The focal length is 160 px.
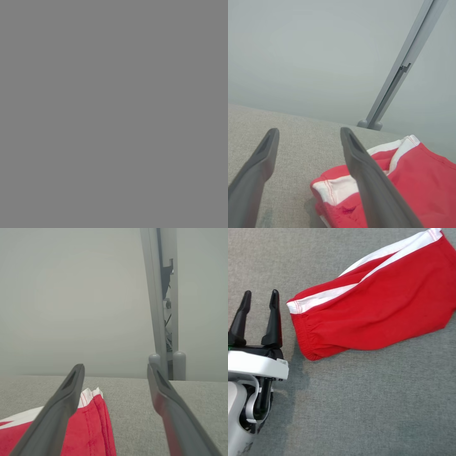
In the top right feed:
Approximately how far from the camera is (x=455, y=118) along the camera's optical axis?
80.6 cm

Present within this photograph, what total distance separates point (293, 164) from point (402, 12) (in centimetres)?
56.2

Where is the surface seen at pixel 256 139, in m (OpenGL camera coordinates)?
(-0.134, -0.041, -0.223)

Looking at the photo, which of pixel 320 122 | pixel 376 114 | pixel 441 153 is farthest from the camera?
pixel 376 114

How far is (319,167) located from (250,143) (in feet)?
0.360

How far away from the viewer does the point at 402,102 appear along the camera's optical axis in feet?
2.335

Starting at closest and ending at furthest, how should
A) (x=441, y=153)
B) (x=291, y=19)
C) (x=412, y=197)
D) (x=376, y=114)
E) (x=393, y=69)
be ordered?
1. (x=412, y=197)
2. (x=441, y=153)
3. (x=291, y=19)
4. (x=393, y=69)
5. (x=376, y=114)

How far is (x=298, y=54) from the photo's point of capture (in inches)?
20.07

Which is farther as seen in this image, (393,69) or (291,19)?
(393,69)

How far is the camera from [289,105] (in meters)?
0.593

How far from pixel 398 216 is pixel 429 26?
0.668 m

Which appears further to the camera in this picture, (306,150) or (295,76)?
(295,76)

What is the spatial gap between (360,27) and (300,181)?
0.502m

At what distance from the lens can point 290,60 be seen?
0.513 m

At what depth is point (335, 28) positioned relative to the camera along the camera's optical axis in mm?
501

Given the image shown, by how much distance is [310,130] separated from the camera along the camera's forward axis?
0.988ft

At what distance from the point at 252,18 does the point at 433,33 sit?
59.1 centimetres

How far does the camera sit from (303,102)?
0.602m

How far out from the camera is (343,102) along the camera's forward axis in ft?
2.112

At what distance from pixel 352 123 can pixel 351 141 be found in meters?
0.619

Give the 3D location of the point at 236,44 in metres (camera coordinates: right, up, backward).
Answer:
(-0.333, 0.224, -0.444)

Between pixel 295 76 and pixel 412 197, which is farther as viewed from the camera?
pixel 295 76

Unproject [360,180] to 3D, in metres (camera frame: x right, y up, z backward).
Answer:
(0.009, -0.033, -0.077)
